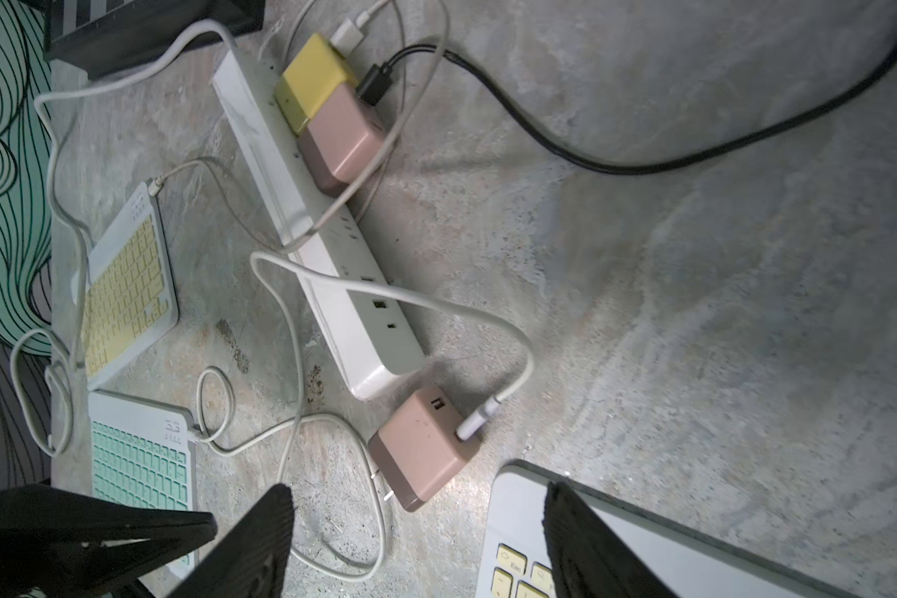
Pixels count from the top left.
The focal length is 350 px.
The scene depth at the pink cube-shaped charger plug at column 419, row 448 is 17.0 centimeters.
Moving straight along its axis, the tool tip reaches the level of the mint-green wireless keyboard at column 140, row 464 after 20.4 centimeters.
Measured at the fingertips, my distance to the white power strip at column 342, row 322 is 9.3 centimeters.
Relative to the end effector, the mint-green wireless keyboard at column 140, row 464 falls on the left.
